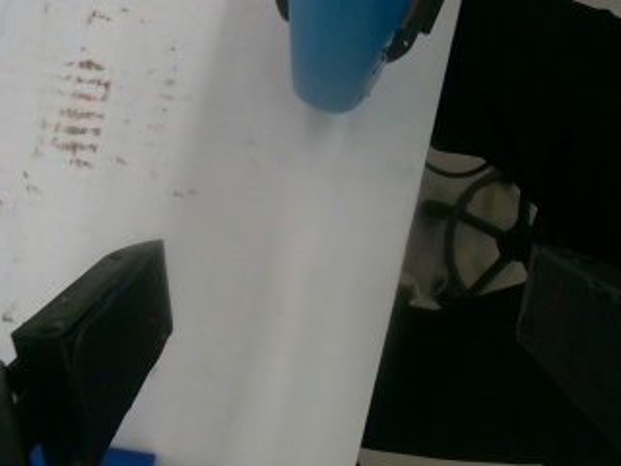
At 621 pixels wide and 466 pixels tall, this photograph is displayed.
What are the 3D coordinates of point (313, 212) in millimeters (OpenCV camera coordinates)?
(2, -16, 334)

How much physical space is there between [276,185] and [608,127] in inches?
15.78

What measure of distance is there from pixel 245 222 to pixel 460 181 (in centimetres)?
98.0

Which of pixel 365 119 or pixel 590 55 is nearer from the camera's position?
pixel 365 119

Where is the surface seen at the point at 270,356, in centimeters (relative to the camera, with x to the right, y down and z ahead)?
(-3.1, 9.6, 32.6)

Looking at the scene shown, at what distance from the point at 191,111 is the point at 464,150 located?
0.42 m

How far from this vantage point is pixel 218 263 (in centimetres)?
32.7

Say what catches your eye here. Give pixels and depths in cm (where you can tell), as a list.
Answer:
- sheet [229,241]: 32.8 cm
- bottle [340,49]

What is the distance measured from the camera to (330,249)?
13.10 inches

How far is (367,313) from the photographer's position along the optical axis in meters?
0.33

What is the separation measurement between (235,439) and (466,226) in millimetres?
1000

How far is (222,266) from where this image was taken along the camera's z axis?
1.072ft

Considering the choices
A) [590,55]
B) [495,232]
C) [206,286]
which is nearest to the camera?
[206,286]

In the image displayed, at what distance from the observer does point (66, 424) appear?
0.06 metres

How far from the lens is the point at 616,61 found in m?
0.48

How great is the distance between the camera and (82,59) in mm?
347

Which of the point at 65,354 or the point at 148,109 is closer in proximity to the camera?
the point at 65,354

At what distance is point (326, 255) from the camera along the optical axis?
1.091 feet
